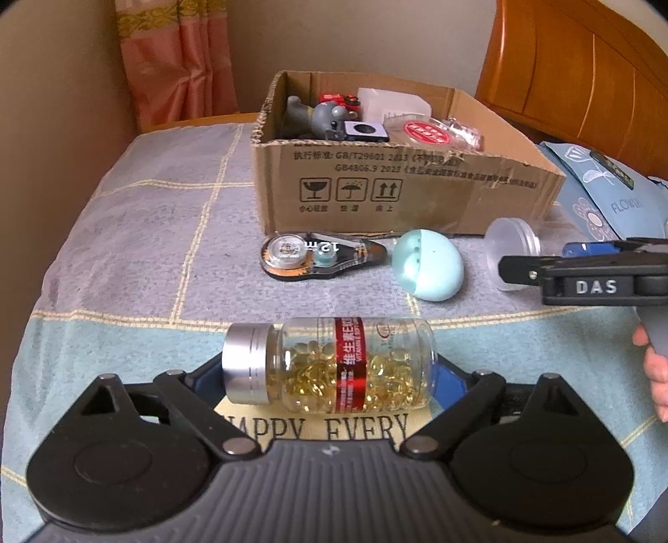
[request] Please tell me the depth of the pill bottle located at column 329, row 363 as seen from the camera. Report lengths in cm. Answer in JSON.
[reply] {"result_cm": 12.0}
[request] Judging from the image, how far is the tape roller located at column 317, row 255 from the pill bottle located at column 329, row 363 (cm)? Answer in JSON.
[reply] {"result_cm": 10.1}
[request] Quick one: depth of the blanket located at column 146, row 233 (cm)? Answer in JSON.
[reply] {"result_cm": 21.9}
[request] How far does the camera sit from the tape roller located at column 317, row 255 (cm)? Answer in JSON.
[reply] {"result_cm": 20.7}
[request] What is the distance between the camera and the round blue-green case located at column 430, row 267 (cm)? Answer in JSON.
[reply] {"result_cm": 19.3}
